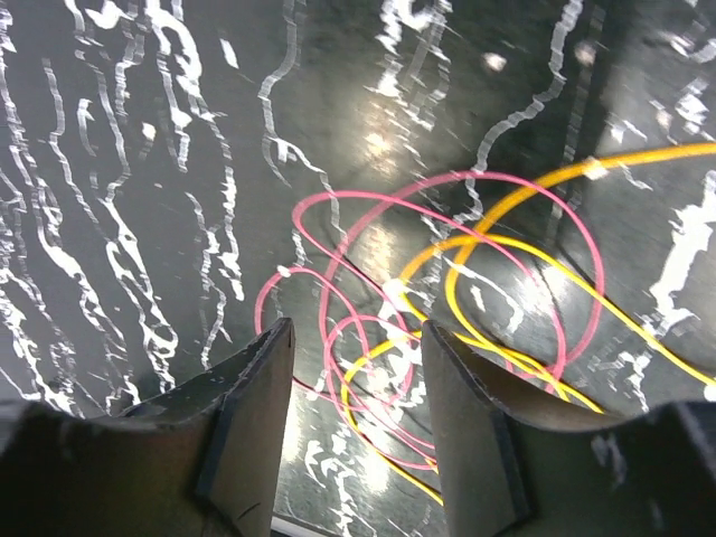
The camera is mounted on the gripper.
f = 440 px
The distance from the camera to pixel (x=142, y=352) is 28.2cm.
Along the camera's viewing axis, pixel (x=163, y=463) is 5.1cm out.
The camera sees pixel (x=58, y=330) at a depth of 30.5cm.
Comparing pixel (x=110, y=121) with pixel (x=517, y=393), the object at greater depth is pixel (x=110, y=121).
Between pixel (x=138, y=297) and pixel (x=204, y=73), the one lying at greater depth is pixel (x=138, y=297).
